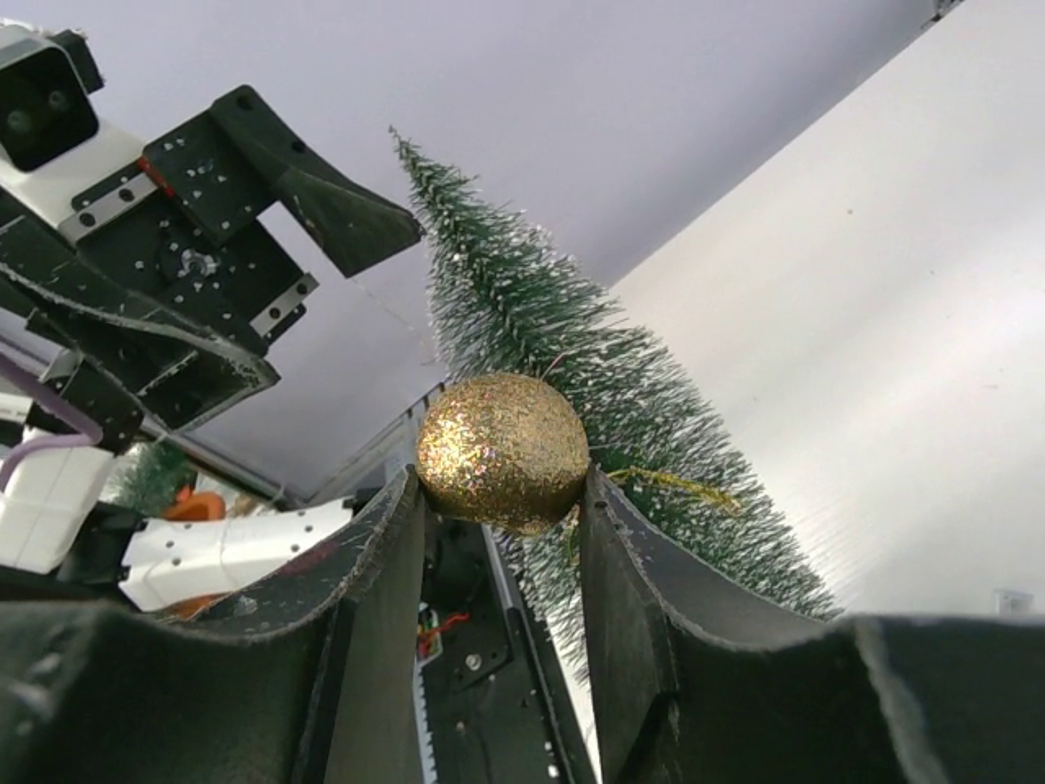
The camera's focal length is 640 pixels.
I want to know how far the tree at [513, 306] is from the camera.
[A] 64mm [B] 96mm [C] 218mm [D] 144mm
C
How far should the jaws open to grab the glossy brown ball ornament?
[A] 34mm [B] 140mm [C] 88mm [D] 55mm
A
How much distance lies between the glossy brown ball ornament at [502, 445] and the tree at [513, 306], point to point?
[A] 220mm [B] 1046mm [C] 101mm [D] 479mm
C
